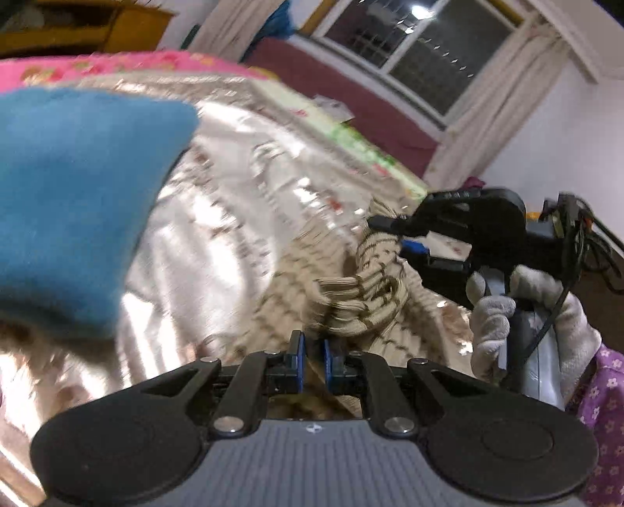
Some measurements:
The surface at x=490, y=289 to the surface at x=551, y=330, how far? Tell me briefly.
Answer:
distance from the surface at x=490, y=289 to the surface at x=551, y=330 is roughly 57 mm
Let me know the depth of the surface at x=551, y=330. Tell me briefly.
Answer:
From the lens, the surface at x=551, y=330 is about 138 mm away.
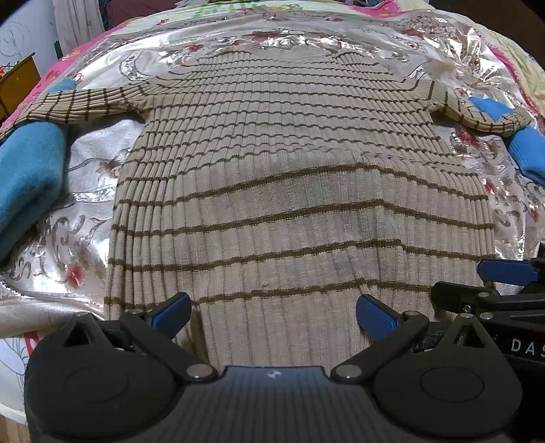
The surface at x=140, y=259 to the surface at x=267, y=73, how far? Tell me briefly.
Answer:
distance from the surface at x=140, y=259 to the surface at x=267, y=73 is roughly 299 mm
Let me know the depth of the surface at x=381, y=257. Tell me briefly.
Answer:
From the lens, the surface at x=381, y=257 is about 155 mm away.
